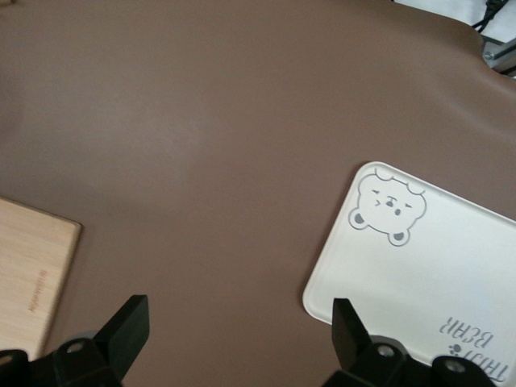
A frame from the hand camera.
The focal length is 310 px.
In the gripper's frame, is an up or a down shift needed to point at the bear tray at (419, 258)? In the end effector's frame, pointing straight at the bear tray at (419, 258) requires the gripper to move down.
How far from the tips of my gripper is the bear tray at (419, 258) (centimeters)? The fingertips are 43.1 cm from the bear tray at (419, 258).
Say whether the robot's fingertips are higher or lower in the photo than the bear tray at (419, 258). In the photo, the robot's fingertips appear lower than the bear tray at (419, 258).
